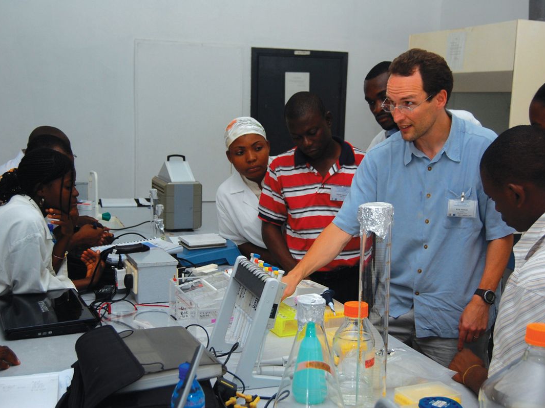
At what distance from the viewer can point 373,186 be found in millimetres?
1890

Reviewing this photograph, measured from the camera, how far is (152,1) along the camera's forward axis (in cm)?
449

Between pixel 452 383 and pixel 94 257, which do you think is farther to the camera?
pixel 94 257

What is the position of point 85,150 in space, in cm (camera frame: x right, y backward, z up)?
(-154, -450, 44)

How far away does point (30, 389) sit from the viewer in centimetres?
134

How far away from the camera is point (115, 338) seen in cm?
121

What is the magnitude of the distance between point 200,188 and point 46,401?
1889 mm

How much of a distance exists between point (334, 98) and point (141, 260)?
3.48m

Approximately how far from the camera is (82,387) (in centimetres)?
112

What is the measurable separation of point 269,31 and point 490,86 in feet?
6.39

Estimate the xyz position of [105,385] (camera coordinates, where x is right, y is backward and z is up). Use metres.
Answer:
(-0.31, -1.02, -0.34)

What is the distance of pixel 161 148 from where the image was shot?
466 cm

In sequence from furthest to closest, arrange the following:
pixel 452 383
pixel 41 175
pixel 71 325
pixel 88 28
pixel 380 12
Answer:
pixel 380 12, pixel 88 28, pixel 41 175, pixel 71 325, pixel 452 383

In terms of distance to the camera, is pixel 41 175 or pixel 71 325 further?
pixel 41 175

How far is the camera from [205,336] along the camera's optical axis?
1.66 meters

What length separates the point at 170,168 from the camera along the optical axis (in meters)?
3.13

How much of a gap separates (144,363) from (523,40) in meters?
3.21

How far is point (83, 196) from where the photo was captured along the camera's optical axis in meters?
3.92

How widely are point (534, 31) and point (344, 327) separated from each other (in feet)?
9.70

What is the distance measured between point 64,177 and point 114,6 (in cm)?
282

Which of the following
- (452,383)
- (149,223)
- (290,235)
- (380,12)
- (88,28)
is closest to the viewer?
(452,383)

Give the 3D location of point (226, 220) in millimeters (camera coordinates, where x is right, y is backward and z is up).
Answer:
(-226, -2694, -82)

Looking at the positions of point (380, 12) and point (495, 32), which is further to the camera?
point (380, 12)
